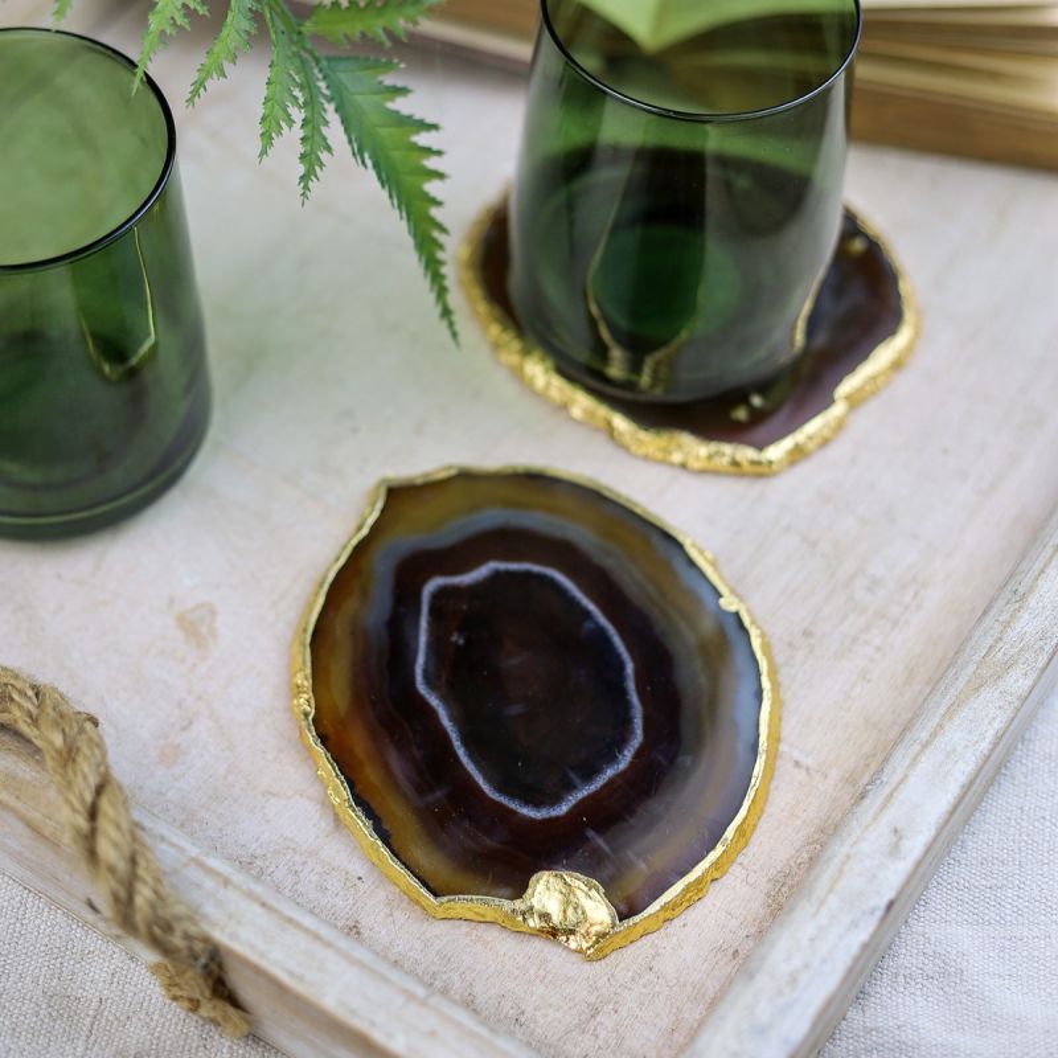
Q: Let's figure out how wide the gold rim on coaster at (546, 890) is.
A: 9.2 cm, roughly.
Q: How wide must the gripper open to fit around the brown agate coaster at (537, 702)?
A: It's about 9.7 cm across.
